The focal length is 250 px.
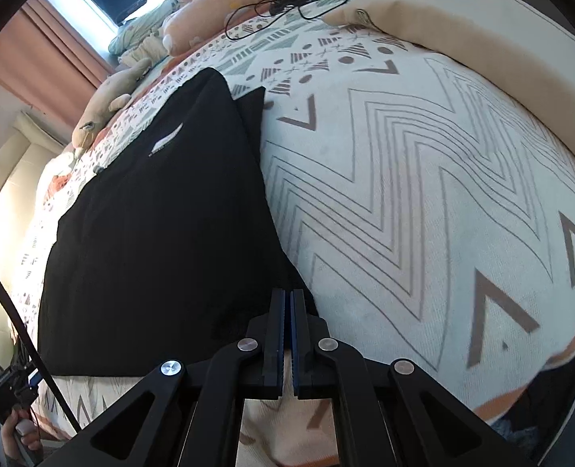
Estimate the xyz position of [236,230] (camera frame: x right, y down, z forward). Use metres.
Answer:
(-0.031, -0.002, 0.155)

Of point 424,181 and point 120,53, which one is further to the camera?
point 120,53

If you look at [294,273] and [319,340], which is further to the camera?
[294,273]

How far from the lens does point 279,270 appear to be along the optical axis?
0.14 m

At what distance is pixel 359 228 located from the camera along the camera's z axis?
130 millimetres

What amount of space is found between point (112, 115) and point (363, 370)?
1.46m

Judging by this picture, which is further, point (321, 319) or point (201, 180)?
point (201, 180)

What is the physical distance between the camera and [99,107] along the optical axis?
0.93 meters

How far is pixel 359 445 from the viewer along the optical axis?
3.9 cm

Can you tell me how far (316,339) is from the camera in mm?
84

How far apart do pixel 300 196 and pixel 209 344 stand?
0.10m

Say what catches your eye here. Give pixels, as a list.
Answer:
- small white label [166,141]
- beige folded blanket [490,30]
- black cable [267,27]

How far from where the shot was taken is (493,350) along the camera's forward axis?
0.08 meters

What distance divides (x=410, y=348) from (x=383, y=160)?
10.4 centimetres

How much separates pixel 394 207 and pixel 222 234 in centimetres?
10.3

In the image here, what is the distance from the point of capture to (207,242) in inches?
6.33

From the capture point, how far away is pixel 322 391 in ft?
0.21

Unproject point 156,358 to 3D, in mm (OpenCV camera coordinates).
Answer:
(-91, 86, 146)
